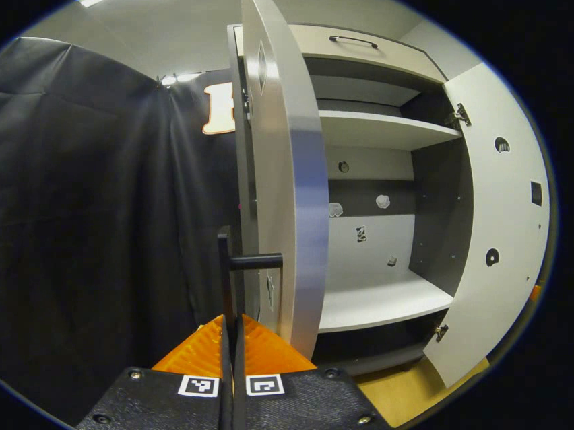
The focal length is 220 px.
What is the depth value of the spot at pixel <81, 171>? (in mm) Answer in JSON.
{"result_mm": 329}
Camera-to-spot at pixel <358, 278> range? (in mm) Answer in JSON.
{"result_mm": 556}
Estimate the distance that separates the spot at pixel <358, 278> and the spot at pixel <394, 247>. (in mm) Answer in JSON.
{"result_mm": 154}
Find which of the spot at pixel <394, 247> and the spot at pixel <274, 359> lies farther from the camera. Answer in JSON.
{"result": "spot at pixel <394, 247>"}
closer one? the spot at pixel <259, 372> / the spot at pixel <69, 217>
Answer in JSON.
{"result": "spot at pixel <259, 372>"}
